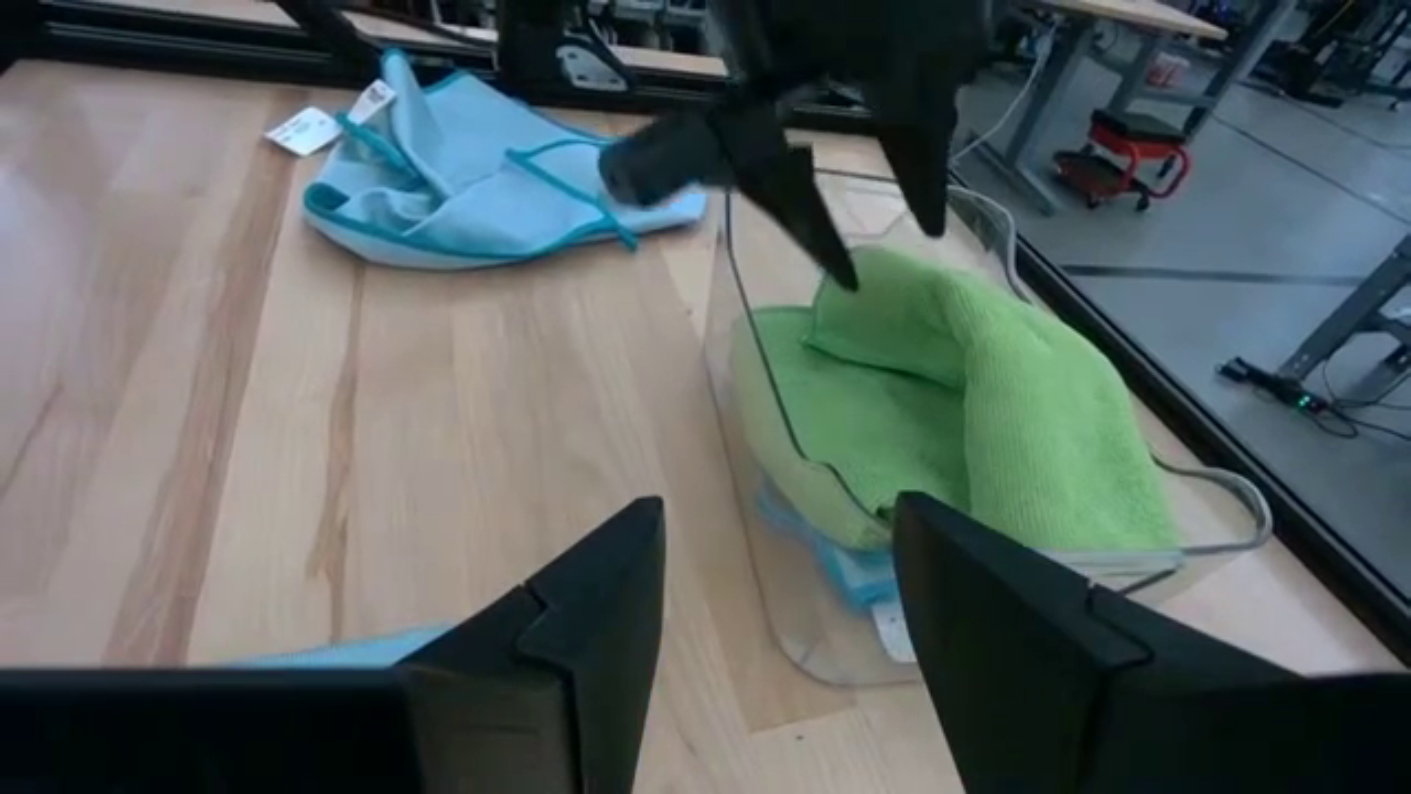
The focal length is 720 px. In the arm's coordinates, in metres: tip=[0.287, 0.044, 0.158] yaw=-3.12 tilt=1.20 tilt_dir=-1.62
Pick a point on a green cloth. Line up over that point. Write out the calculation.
Green cloth: at (933, 389)
Going straight down, the gripper lands: below the picture
Error right in the picture ≈ 0.122 m
Error up in the picture ≈ 0.194 m
Picture right, in the arm's axes = (cos(yaw), sin(yaw)) = (cos(-3.12), sin(-3.12)) = (-1.000, -0.022)
Picture up, in the arm's axes = (-sin(yaw), cos(yaw)) = (0.022, -1.000)
Move = error right × picture right + error up × picture up = 0.122 × (-1.000, -0.022) + 0.194 × (0.022, -1.000) = (-0.118, -0.197) m
Target = tip + move = (0.287, 0.044) + (-0.118, -0.197) = (0.169, -0.153) m
Length of the move = √((-0.118)² + (-0.197)²) = 0.230 m
Lined up to begin with (within 0.02 m)? 0.230 ≥ 0.02, so no
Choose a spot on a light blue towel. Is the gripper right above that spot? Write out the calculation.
Light blue towel: at (457, 186)
Going straight down, the gripper lands: below the picture
Error right in the picture ≈ -0.156 m
Error up in the picture ≈ 0.378 m
Picture right, in the arm's axes = (cos(yaw), sin(yaw)) = (cos(-3.12), sin(-3.12)) = (-1.000, -0.022)
Picture up, in the arm's axes = (-sin(yaw), cos(yaw)) = (0.022, -1.000)
Move = error right × picture right + error up × picture up = -0.156 × (-1.000, -0.022) + 0.378 × (0.022, -1.000) = (0.164, -0.375) m
Target = tip + move = (0.287, 0.044) + (0.164, -0.375) = (0.451, -0.331) m
Length of the move = √(0.164² + (-0.375)²) = 0.409 m
Lined up (within 0.02 m)? 0.409 ≥ 0.02, so no
